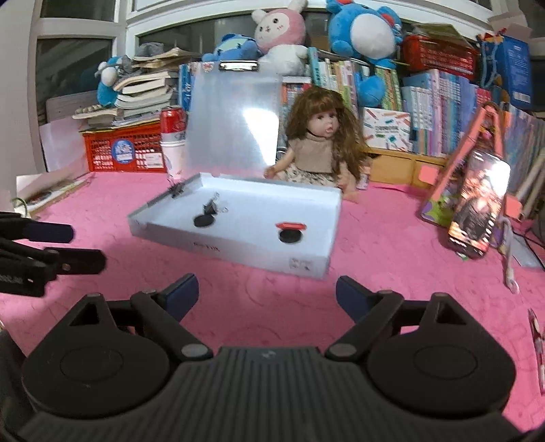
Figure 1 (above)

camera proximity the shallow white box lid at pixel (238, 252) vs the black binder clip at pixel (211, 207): The shallow white box lid
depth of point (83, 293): 0.240 meters
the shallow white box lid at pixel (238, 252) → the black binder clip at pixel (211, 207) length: 0.148 meters
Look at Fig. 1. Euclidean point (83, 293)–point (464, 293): 0.480 meters
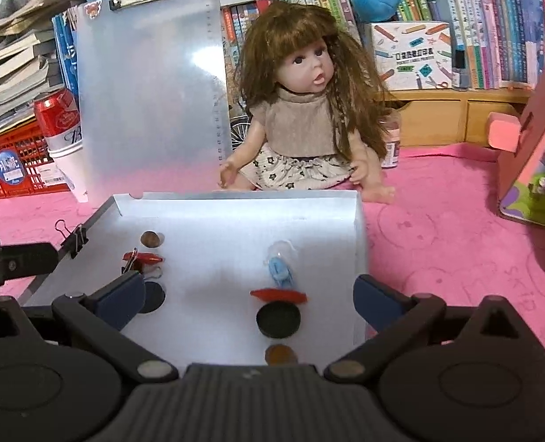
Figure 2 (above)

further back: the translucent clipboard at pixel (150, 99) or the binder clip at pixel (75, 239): The translucent clipboard
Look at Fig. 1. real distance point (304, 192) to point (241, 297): 0.274 meters
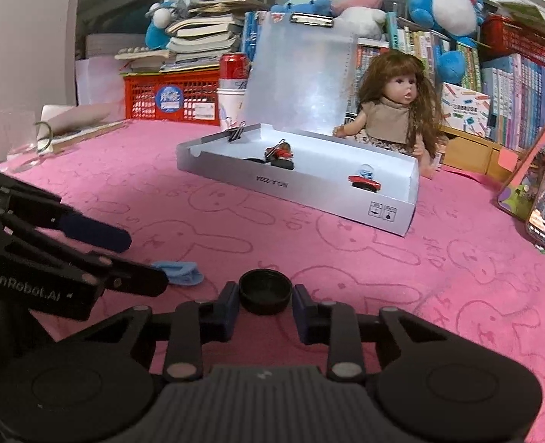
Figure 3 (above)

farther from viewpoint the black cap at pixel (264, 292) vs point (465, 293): Point (465, 293)
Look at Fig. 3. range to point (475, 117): 0.467 meters
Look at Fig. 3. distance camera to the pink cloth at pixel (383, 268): 0.217 meters
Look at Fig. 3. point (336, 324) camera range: 0.081 meters
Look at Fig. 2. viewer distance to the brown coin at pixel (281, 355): 0.210 meters
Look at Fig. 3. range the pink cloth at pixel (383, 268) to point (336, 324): 0.154 meters
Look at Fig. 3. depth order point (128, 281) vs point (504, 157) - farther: Point (504, 157)
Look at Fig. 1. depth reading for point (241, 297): 0.260 meters
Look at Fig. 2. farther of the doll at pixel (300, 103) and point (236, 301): The doll at pixel (300, 103)
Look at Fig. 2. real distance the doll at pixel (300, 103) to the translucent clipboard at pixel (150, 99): 0.208 meters
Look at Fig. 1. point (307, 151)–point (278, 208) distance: 0.163 meters
